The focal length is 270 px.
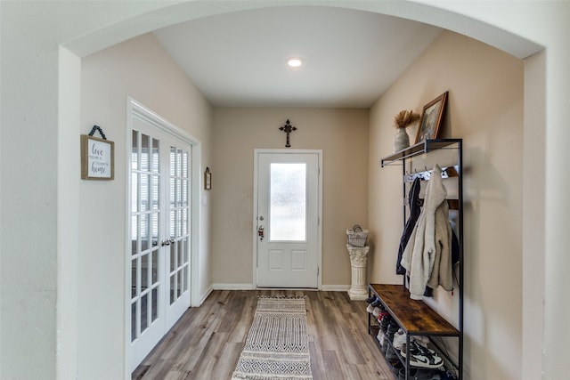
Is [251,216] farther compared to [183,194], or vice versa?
[251,216]

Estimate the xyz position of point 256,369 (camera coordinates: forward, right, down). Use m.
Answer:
(2.04, -0.21, 1.37)

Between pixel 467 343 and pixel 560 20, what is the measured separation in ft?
5.66

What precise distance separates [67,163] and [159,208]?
1433 millimetres

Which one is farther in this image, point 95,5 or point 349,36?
point 349,36

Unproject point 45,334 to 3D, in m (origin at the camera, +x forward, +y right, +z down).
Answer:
(1.01, -0.90, 0.54)

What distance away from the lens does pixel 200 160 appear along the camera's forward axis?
3.21m

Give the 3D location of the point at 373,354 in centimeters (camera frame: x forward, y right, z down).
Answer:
(226, 75, 139)

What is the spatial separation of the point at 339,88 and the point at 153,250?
2518 mm

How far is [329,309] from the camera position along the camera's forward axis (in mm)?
3166

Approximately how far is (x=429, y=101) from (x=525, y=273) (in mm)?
1510

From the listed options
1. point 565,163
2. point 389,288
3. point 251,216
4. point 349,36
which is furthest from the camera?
point 251,216

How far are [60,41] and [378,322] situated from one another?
9.59 ft

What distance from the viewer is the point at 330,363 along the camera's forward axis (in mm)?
2145

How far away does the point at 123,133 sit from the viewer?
1.70 m

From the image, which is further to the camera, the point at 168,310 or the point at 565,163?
the point at 168,310

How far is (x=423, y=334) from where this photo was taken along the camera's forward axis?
1.68m

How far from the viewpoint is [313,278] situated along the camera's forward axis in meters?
3.77

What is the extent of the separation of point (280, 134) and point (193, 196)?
1.45 meters

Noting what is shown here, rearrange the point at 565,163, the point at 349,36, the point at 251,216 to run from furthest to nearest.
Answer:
1. the point at 251,216
2. the point at 349,36
3. the point at 565,163

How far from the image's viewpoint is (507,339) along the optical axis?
4.46 feet

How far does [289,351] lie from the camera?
7.47 feet

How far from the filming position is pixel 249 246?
12.4 feet
